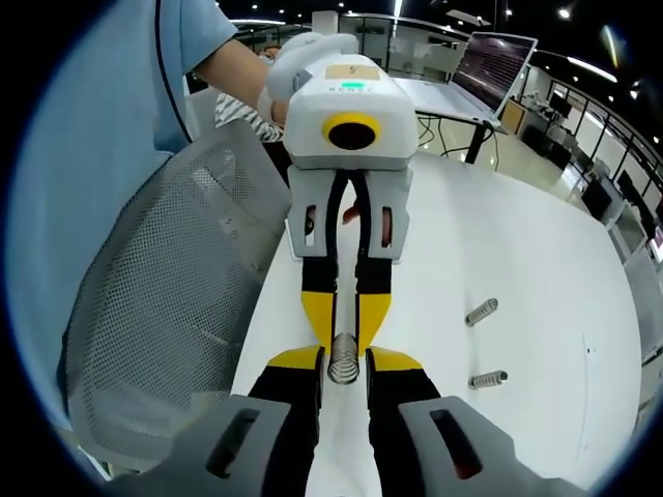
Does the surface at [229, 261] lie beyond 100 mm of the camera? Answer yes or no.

Yes.

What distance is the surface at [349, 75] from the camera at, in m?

Roughly 0.076 m.

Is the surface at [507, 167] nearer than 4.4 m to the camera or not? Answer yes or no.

Yes.

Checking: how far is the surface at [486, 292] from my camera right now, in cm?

About 25.7 cm from the camera.

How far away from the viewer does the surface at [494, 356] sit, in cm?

Maybe 20.3 cm.

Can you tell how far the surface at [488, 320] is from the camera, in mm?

Maybe 233 mm.

